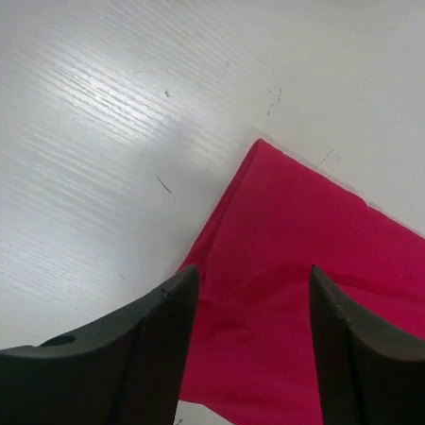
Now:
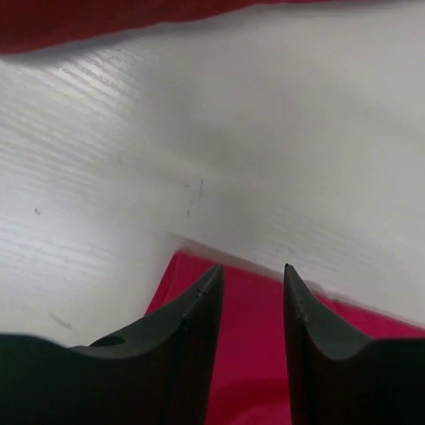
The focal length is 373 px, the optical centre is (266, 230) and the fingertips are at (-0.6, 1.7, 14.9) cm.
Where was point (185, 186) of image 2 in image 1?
[269, 92]
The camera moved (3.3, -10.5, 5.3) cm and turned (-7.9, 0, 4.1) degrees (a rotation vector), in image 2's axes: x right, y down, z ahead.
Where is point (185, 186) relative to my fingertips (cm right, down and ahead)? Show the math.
Match in image 1: (269, 92)
Lens distortion: small
Corrected for the turn = (269, 92) rotated by (7.9, 0, -4.1) degrees = (257, 30)
Disparity in y = 30 - 186 = -156 px
Pixels from centre = 30 - 230 = -200 px
Depth = (focal length * move down - pixels from centre * move ahead) / disparity = (373 * (-10.5) - (-200) * 5.3) / (-156) = (-3916.5 - (-1060)) / (-156) = -2856.5 / (-156) = 18.3 cm
Right of the camera = (x - centre x) * depth / focal length = (185 - 266) * 18.3 / 373 = -4.0 cm
Down from the camera = (y - centre y) * depth / focal length = (186 - 230) * 18.3 / 373 = -2.2 cm
From the fingertips = (right, down, depth) - fingertips = (-4.0, -2.2, 18.3) - (-0.6, 1.7, 14.9) = (-3.4, -3.9, 3.4) cm
Between the fingers? no
